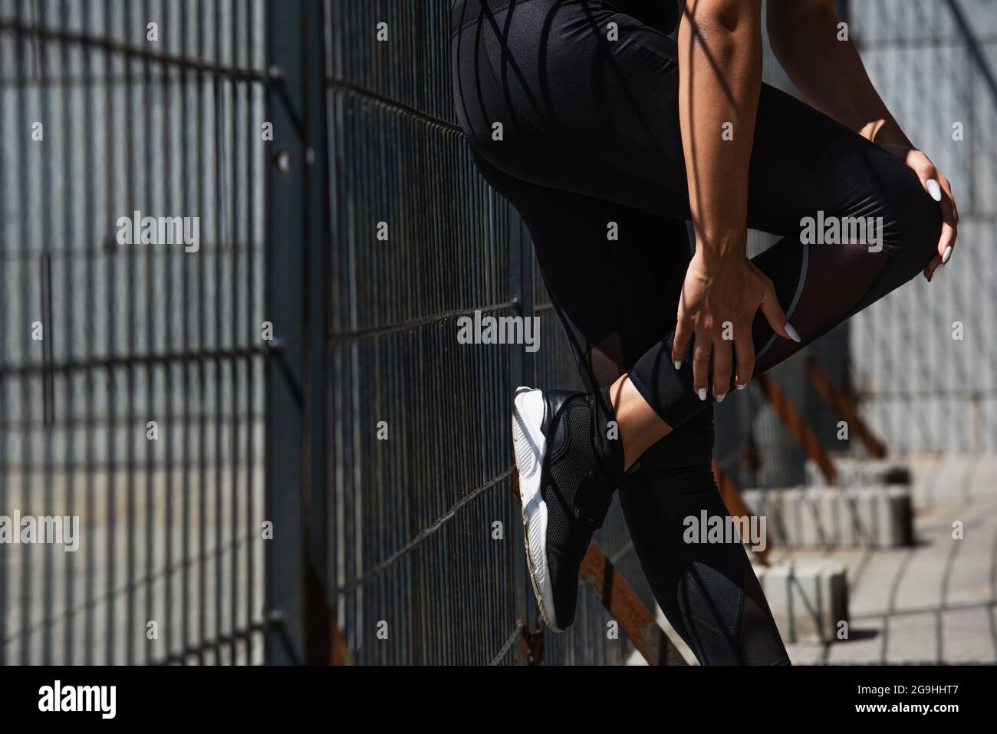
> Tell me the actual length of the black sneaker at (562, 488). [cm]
about 24.8cm
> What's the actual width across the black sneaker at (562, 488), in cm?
about 9.8cm
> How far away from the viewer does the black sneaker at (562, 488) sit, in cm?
about 210.1cm
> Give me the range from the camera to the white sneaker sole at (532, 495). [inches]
about 84.0in
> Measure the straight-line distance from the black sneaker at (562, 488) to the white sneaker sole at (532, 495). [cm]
about 4.6cm
